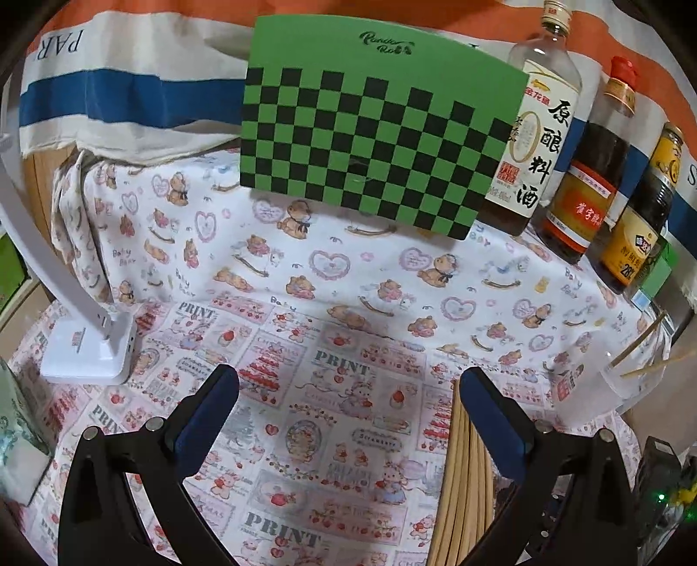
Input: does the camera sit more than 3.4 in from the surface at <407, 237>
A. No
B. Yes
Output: B. Yes
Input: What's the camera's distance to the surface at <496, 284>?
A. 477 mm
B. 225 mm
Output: B. 225 mm
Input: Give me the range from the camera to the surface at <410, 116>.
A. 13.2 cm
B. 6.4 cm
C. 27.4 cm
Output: A. 13.2 cm
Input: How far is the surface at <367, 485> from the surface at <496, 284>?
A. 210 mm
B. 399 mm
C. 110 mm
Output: A. 210 mm
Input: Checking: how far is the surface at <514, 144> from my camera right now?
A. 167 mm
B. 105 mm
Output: A. 167 mm
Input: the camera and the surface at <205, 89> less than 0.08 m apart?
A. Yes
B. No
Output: B. No
